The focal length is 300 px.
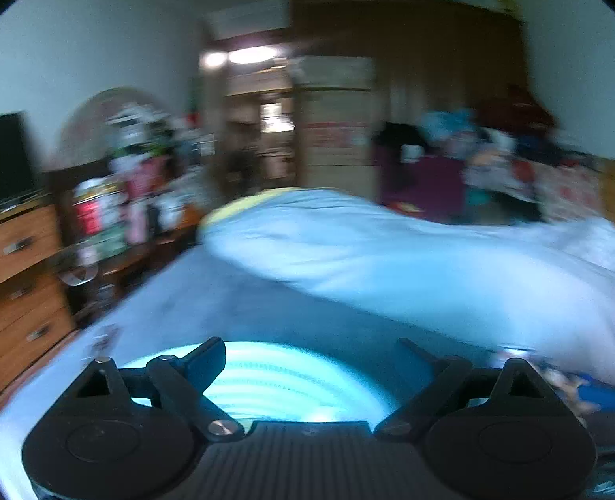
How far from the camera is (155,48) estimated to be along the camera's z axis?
1600 mm

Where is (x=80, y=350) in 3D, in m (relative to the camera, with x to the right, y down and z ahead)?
(-0.489, 0.203, 0.475)

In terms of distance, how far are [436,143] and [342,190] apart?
2.124 feet

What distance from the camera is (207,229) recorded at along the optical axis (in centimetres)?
110.5

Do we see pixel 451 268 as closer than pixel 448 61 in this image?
Yes

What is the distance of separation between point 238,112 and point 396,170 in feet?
5.351

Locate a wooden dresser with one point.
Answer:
[19,280]

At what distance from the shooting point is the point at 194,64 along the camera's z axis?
2.090 metres

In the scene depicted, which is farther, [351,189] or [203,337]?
[351,189]

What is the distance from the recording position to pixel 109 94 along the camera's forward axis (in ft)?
4.423

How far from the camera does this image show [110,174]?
1345 mm

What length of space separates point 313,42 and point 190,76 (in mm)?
1083

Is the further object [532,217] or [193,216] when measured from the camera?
[193,216]

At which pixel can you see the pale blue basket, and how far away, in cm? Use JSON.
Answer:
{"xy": [284, 379], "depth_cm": 36.0}

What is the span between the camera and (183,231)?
1.700m

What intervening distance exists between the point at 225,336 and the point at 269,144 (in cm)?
229.5

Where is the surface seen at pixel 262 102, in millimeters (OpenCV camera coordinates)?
(-401, -1345, 2459)

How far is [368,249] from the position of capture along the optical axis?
2.361 feet

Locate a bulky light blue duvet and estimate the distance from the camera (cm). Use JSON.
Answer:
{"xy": [407, 261], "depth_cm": 61.8}

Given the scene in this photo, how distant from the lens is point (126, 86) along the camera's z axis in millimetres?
1475
